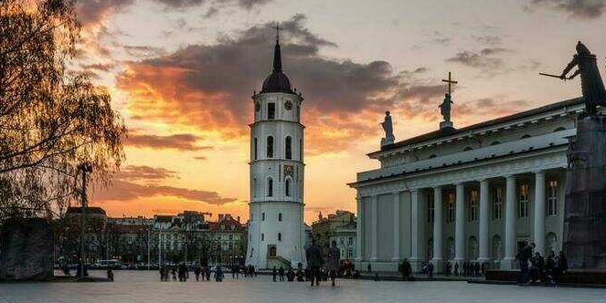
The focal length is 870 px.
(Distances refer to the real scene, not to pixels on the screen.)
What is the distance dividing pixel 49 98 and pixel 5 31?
126 inches

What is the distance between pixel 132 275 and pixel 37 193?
35983 millimetres

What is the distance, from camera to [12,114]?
35.8 meters

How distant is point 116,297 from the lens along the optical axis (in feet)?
74.6

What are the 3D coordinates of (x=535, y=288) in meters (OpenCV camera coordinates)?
(7.43, 4.41, 27.74)

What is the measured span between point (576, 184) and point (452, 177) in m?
42.9

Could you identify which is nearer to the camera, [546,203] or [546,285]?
[546,285]

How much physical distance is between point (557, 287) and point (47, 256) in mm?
20695

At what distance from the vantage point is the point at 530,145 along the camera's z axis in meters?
61.5

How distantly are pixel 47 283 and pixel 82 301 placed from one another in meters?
15.5

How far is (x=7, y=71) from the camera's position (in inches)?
1407

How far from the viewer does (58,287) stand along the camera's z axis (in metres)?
31.1

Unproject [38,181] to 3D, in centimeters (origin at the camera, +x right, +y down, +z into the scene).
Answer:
(-1113, 125, 3704)

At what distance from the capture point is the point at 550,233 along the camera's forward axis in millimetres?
62397

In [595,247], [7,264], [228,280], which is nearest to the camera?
[595,247]

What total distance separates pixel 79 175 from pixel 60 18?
6.85 meters

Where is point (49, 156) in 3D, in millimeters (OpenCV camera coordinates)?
(-10627, 211, 36868)

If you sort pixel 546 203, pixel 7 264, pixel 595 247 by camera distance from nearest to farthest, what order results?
pixel 595 247 < pixel 7 264 < pixel 546 203

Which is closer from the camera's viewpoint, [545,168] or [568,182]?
[568,182]

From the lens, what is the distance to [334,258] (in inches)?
1360

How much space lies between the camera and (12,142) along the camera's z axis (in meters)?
36.0

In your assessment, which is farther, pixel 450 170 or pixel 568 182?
pixel 450 170

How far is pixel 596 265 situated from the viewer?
27547 mm
